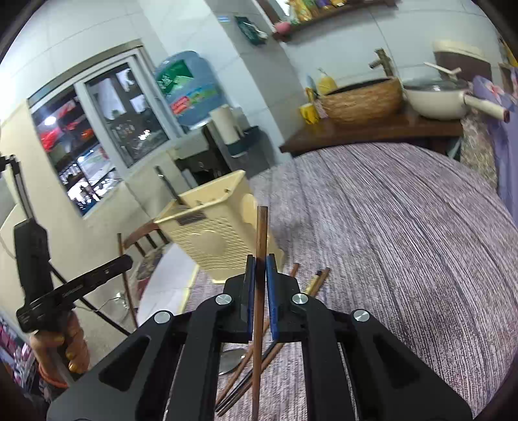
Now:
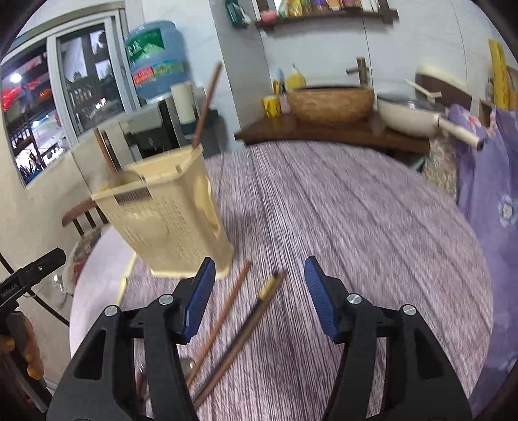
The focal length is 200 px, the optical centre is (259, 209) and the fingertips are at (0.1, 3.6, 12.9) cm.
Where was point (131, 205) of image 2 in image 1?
[190, 225]
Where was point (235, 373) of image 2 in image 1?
[280, 361]
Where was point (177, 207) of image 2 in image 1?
[230, 224]
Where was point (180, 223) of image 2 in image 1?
[234, 238]
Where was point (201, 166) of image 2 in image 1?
[245, 187]
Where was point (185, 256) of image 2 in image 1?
[241, 265]
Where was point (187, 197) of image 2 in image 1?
[236, 215]
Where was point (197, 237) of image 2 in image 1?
[250, 248]
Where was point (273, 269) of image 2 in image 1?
[318, 268]
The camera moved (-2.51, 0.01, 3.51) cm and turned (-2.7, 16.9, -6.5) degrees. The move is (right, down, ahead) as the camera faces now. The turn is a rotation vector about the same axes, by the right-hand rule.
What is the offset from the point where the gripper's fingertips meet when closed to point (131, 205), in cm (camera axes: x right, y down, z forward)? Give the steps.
In image 1: (190, 225)
Lens distortion: too large to triangulate
Estimated depth ~ 17.7 cm
Right of the camera ~ -13.3 cm
Down from the camera ~ -0.5 cm
From the fingertips = (right, down, depth) - fingertips = (-13.3, -0.5, 17.7) - (0.1, 3.6, 12.9) = (-13.4, -4.1, 4.8) cm
Between the fingers? no
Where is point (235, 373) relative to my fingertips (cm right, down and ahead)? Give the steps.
In image 1: (280, 361)
Lens distortion: too large to triangulate
Estimated depth ~ 14.6 cm
Right of the camera ~ -2.4 cm
Down from the camera ~ 16.2 cm
From the fingertips = (right, down, depth) - fingertips = (-2.4, 16.2, 14.6) - (0.1, 3.6, 12.9) = (-2.5, 12.6, 1.7) cm
Between the fingers? no
